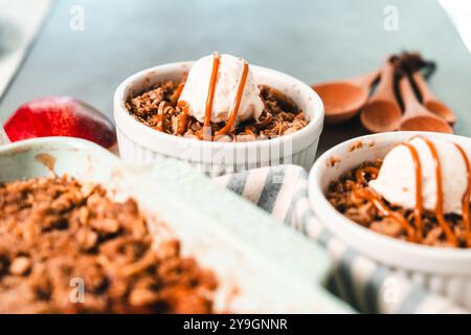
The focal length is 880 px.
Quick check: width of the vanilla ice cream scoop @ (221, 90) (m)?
Looks like 0.041 m.

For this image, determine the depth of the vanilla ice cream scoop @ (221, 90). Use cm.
The camera is 44.4 cm from the vanilla ice cream scoop @ (221, 90).

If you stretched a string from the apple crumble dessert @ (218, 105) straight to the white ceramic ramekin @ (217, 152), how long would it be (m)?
Around 0.031 m.

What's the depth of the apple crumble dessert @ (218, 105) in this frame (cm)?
That's 44.3 cm.

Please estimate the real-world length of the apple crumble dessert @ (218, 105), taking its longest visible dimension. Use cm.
I'd say 9.0 cm.

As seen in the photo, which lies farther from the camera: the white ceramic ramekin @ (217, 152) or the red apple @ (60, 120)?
It would be the red apple.

